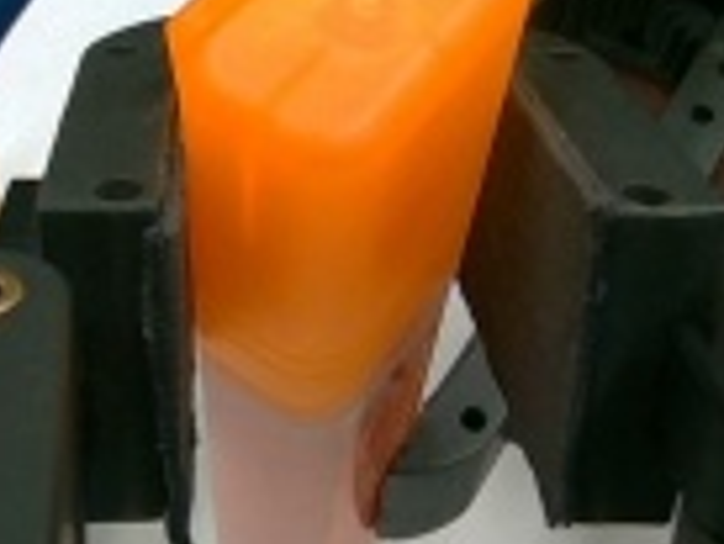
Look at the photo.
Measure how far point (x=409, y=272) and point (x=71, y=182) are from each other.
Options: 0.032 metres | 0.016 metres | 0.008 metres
0.032 metres
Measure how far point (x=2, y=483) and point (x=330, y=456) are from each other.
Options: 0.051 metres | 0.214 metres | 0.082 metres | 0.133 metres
0.051 metres
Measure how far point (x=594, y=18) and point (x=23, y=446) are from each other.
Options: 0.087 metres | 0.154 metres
0.154 metres
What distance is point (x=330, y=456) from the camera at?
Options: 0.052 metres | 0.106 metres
0.106 metres
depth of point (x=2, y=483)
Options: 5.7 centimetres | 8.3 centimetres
5.7 centimetres
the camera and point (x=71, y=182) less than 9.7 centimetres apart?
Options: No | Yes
Yes
